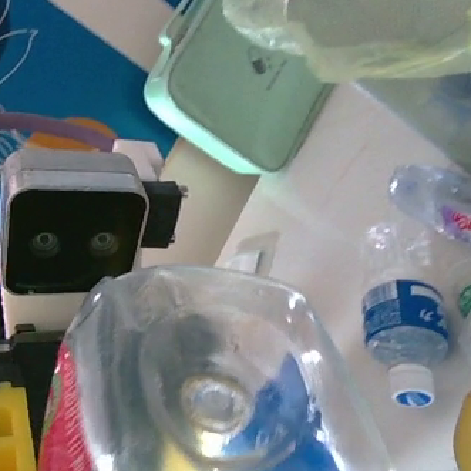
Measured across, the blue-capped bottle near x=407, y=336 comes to 6.0 cm.
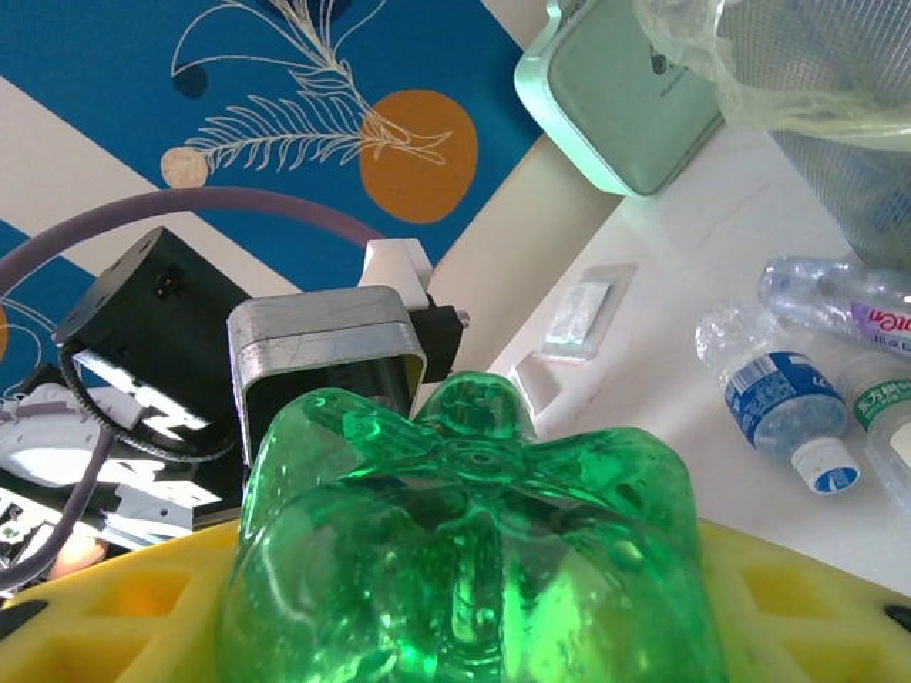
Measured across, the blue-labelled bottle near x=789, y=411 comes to 6.3 cm.
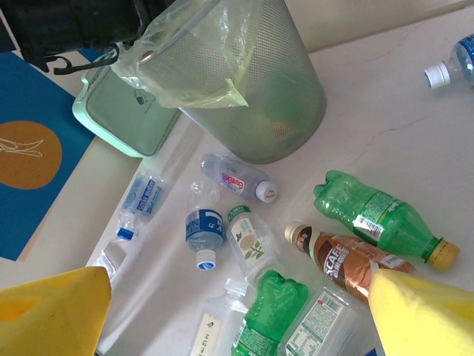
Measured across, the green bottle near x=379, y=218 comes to 5.6 cm.
